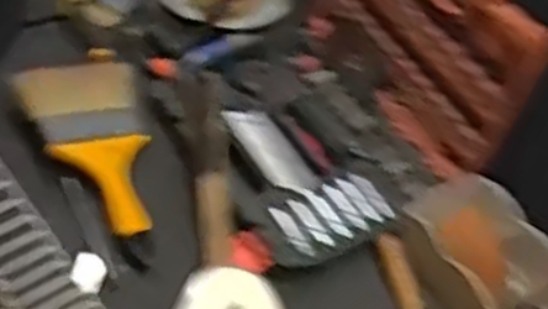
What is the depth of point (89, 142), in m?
0.898
